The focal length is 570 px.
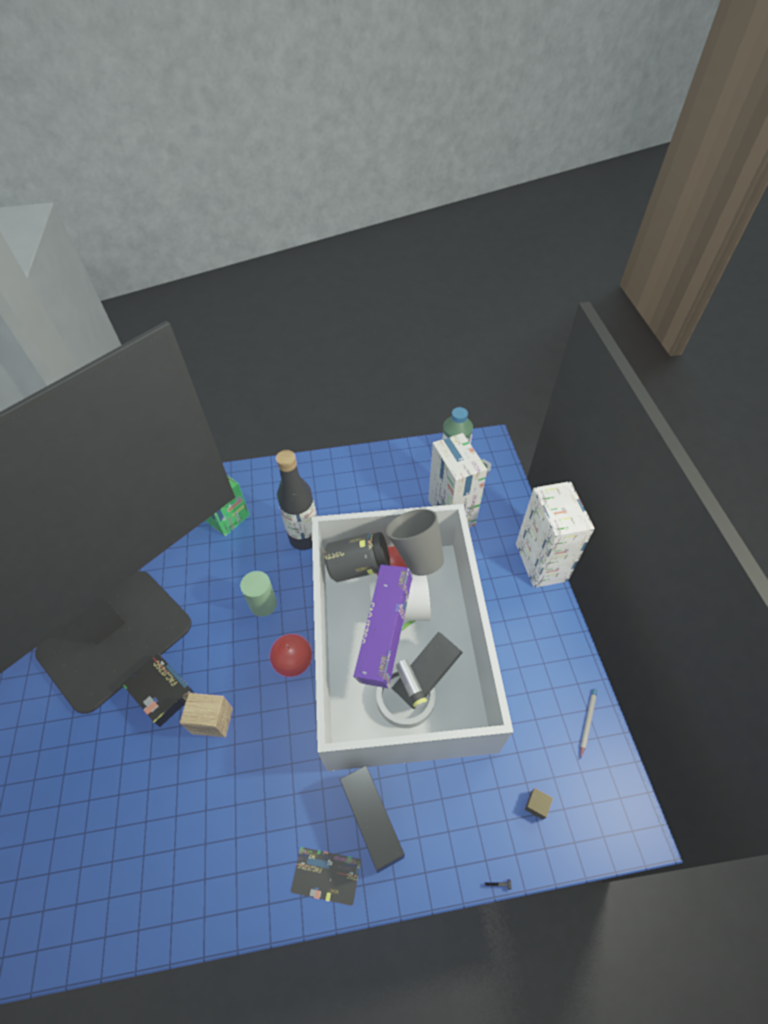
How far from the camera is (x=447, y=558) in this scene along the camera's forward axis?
1.051 m

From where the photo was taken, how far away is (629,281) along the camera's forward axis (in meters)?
2.650

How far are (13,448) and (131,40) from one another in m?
2.286

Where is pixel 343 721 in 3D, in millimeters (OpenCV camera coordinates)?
(-63, 326, 882)

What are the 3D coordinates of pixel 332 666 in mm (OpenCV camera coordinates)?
(-85, 254, 934)

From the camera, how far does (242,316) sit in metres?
2.645

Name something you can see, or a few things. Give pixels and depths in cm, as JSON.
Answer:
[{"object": "box", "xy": [158, 690], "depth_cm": 88.8}, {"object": "bottle", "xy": [295, 502], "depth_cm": 95.3}]

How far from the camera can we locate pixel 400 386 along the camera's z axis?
2.349 meters

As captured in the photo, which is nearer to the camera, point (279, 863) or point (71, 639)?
point (279, 863)

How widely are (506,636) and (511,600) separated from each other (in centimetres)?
7.0

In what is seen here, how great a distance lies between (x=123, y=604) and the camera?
999 millimetres

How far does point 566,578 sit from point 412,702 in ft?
1.209

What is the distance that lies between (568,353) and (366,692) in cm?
74.1

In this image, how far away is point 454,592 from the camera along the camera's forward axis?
1.010 metres

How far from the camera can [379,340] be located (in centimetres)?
252.6

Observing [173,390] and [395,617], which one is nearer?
[173,390]

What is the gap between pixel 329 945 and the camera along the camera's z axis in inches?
50.32

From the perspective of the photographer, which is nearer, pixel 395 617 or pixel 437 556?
pixel 395 617
